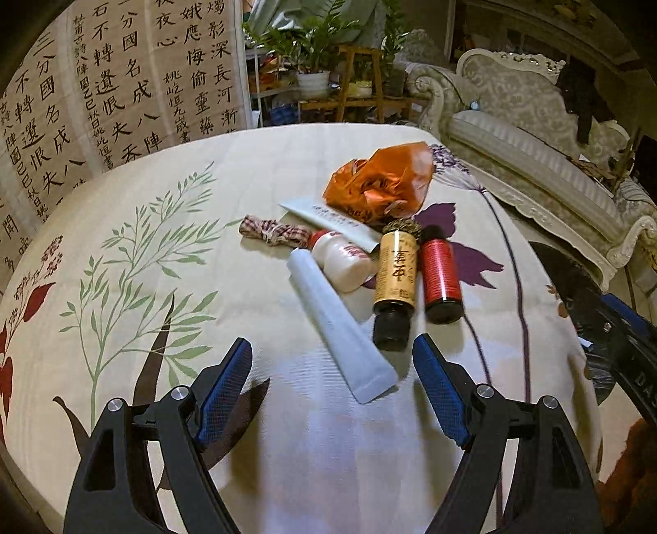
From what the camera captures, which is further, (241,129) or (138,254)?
(241,129)

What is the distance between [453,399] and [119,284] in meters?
0.234

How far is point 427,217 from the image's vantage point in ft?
0.660

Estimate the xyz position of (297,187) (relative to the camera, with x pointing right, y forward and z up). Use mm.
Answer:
(-32, 229, 85)

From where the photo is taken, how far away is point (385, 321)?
0.413ft

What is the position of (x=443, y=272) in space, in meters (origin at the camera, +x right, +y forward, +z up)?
(0.064, 0.134, 0.002)

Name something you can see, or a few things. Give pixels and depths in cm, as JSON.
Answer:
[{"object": "table", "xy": [254, 164], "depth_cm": 26.2}, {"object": "white tube", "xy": [337, 324], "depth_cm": 12.8}]

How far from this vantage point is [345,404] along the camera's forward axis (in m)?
0.113

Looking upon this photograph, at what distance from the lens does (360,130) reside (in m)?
0.330

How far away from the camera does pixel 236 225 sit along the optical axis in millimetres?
193

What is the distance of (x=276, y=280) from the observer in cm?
15.9

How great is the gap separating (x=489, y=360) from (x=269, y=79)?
4.713ft

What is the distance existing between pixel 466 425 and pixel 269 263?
0.485 ft

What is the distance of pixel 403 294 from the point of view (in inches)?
5.01

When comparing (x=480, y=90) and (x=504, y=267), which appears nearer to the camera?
(x=504, y=267)

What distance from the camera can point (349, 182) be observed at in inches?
7.10

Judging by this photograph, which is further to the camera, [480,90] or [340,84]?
[480,90]

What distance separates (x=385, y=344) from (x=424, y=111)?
1.638 m
